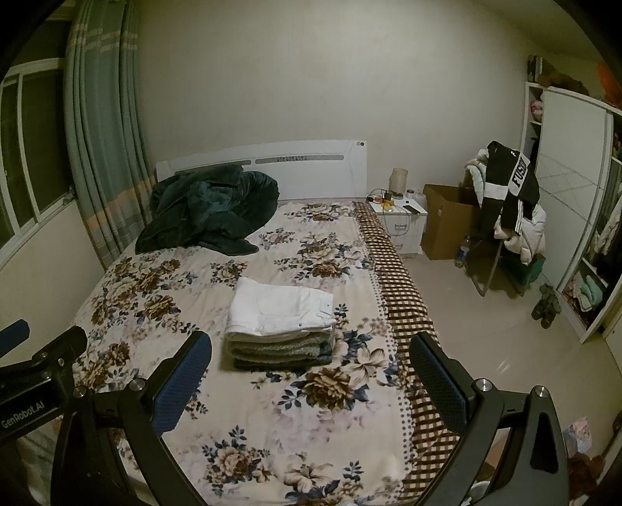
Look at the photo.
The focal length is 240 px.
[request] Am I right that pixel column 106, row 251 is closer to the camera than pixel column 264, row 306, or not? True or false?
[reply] False
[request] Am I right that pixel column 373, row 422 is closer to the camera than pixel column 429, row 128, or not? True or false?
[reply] True
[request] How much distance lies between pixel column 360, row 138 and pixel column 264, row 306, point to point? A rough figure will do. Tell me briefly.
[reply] About 2.3 m, straight-line.
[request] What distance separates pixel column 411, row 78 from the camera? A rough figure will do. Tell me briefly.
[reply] 1.9 m or so.
